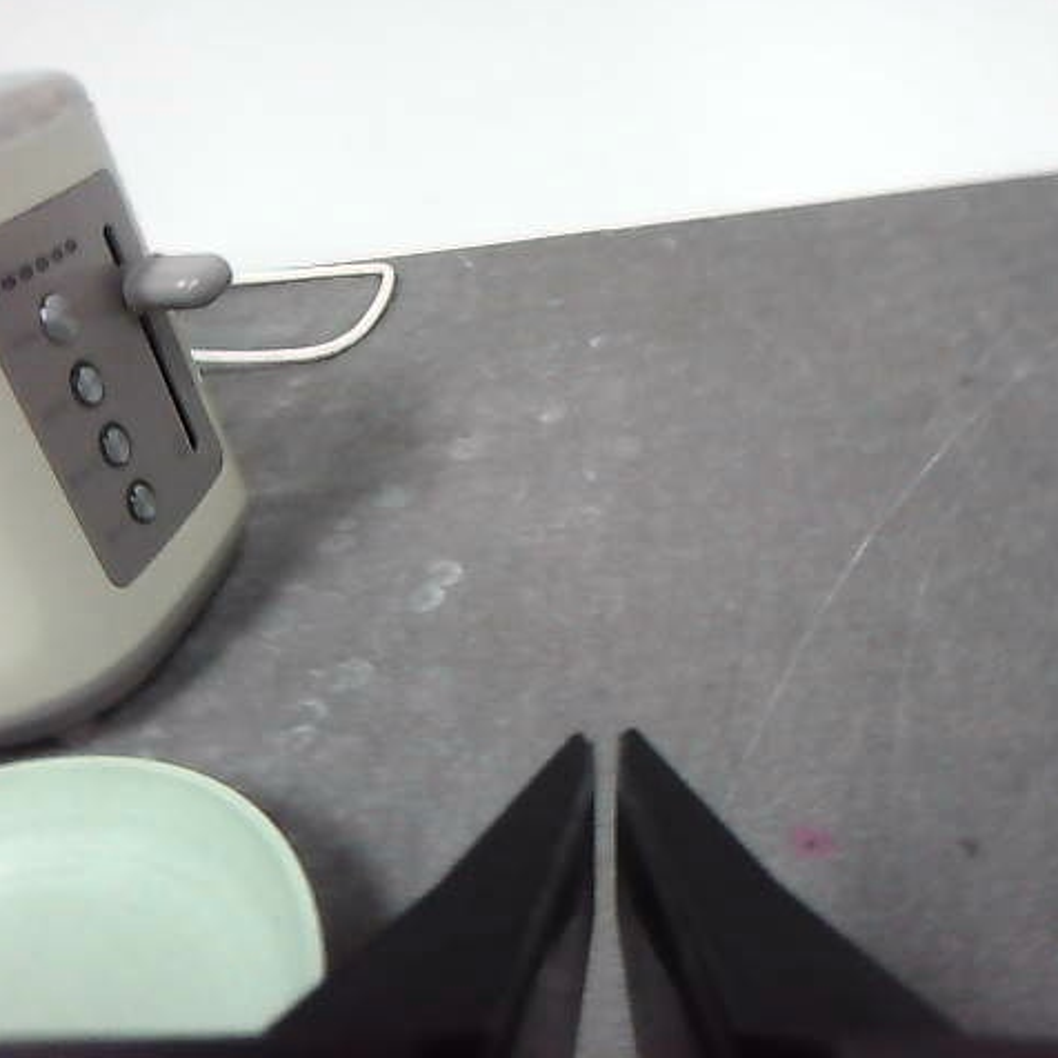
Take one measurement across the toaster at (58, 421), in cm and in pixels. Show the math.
Actual size ≈ 20.3 cm
Endpoints: (58, 76), (58, 730)
Apparent size = 730 − 76 = 654 px
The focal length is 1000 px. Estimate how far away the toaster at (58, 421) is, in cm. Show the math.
Distance = focal length × actual size / apparent size = 1000 × 20.3 / 654 = 31.0 cm
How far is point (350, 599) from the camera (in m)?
0.375
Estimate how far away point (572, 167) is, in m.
0.690
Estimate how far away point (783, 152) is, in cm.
67.7
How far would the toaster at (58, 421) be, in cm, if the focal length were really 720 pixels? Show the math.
Distance = focal length × actual size / apparent size = 720 × 20.3 / 654 = 22.3 cm
